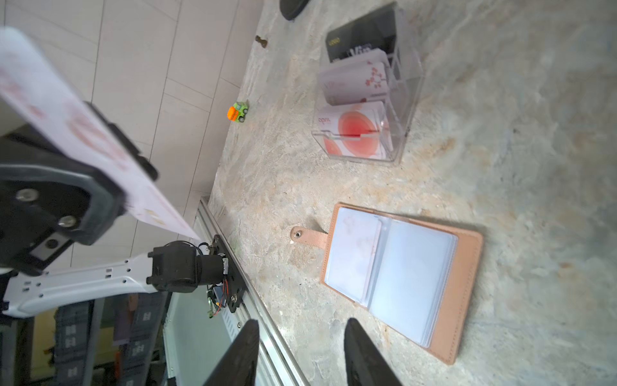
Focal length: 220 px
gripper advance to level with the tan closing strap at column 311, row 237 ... 0.204 metres
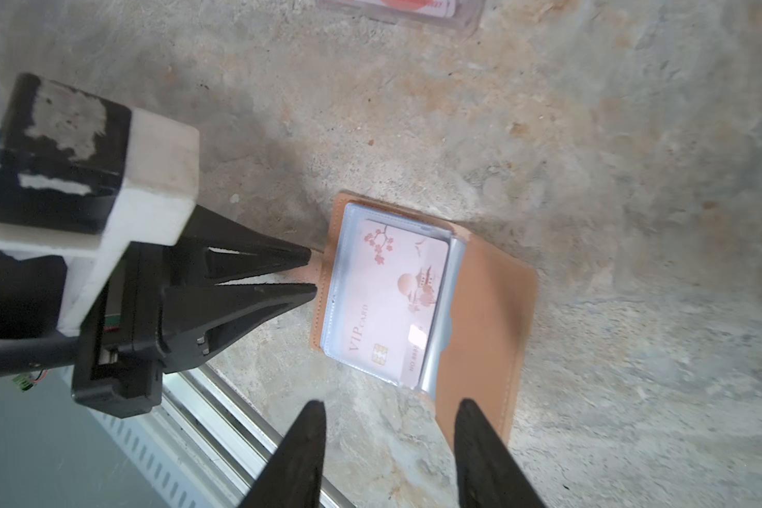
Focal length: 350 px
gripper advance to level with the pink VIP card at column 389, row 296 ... 0.117 metres
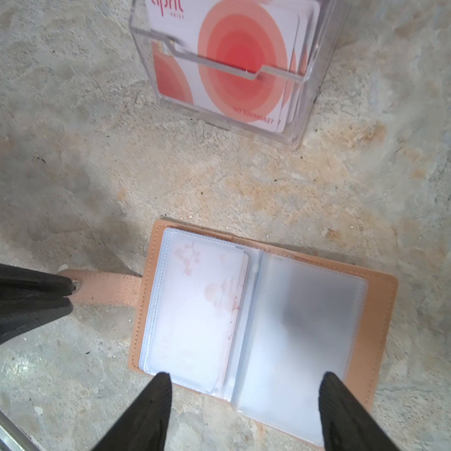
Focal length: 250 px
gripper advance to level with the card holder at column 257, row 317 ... 0.065 metres
